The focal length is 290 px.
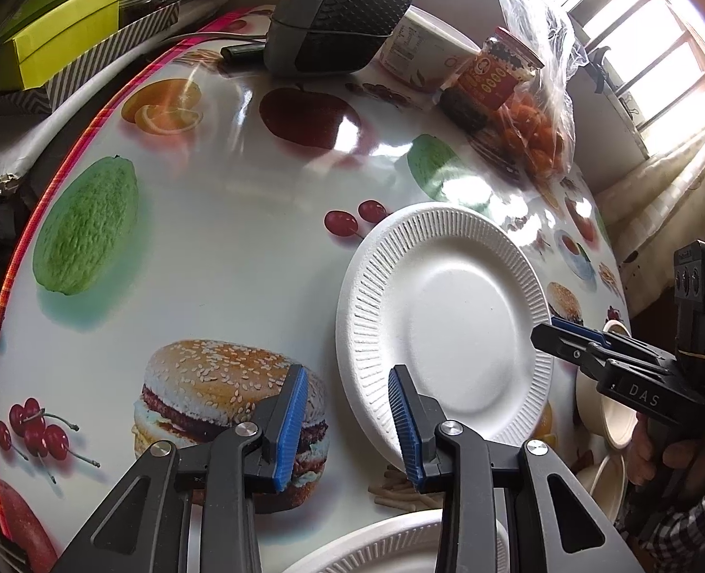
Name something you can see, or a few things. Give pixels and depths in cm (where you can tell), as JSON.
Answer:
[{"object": "white ribbed paper plate", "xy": [446, 322], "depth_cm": 16.8}, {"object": "dark grey fan", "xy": [337, 24]}, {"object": "red-labelled jar", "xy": [488, 86], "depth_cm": 23.4}, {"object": "checked sleeve", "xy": [683, 532]}]

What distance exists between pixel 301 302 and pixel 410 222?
7.8 centimetres

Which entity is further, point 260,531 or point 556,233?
point 556,233

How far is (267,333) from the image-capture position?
13.4cm

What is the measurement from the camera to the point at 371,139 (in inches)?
8.38

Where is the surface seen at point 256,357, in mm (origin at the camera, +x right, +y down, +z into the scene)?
(-45, 33, 129)

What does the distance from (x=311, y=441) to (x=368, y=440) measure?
29mm

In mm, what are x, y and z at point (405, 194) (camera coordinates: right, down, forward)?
(39, -67, 203)

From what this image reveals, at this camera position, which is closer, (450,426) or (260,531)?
(450,426)

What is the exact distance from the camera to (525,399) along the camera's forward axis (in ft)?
0.555

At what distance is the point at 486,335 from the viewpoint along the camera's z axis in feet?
0.582

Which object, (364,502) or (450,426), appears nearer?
(450,426)

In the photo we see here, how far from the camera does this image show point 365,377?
0.130m

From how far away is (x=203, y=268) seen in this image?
0.132 meters

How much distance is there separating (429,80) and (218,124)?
253 mm

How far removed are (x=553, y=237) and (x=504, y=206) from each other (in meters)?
0.098

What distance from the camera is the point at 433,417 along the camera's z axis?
8.2 centimetres

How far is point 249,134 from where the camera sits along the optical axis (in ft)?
0.560
